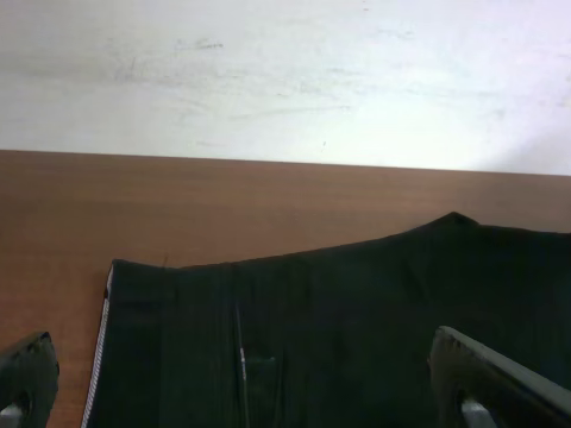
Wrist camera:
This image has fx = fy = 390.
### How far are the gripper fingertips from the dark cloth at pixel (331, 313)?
Distance is 26.5 centimeters.

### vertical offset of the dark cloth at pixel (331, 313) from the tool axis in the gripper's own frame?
Move the gripper 15.7 centimeters down.

